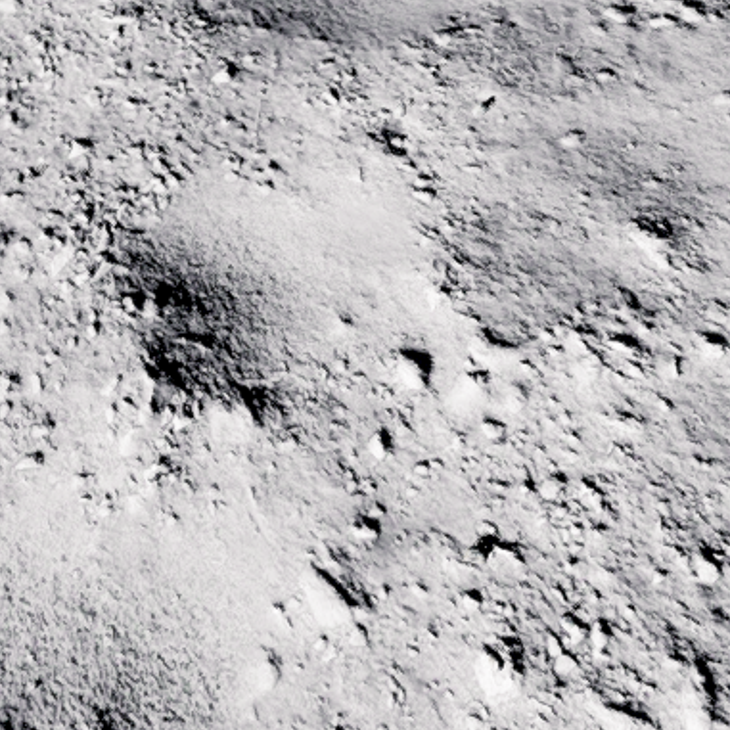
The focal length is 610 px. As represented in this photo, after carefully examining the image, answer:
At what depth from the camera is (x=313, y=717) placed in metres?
1.26

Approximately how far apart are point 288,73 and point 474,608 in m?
1.63

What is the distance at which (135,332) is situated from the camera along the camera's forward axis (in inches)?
65.3

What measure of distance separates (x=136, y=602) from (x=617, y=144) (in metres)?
1.66

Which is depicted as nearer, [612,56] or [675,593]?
[675,593]

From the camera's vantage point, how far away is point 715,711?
1.16 metres

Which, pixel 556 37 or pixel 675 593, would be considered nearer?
pixel 675 593

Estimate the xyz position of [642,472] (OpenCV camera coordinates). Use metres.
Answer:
(0.60, 0.23, 1.33)

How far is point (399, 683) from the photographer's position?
4.14ft

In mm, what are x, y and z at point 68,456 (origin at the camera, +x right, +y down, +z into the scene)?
(-731, 222, 1554)

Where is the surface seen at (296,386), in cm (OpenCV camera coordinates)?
(-17, 5, 153)

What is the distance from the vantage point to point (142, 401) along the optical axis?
1.58 meters

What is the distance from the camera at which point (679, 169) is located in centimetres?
157

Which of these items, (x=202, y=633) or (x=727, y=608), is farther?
(x=202, y=633)

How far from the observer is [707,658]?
1.19 metres

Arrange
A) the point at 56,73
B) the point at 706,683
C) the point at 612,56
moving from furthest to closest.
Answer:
the point at 56,73 → the point at 612,56 → the point at 706,683

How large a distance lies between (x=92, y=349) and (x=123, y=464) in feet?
1.12

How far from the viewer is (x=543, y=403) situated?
4.64ft

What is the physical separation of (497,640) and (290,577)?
0.45 m

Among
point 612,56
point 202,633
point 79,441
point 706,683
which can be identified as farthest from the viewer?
point 612,56

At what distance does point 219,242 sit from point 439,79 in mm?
829

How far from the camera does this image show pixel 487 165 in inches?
65.8

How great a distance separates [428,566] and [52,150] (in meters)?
1.71
